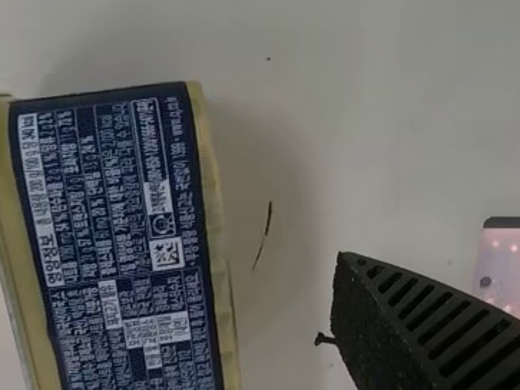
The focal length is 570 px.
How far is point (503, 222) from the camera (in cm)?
18.1
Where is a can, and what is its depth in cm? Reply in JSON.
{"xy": [126, 273], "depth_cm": 12.7}
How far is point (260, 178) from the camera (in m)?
0.175
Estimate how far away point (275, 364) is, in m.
0.195
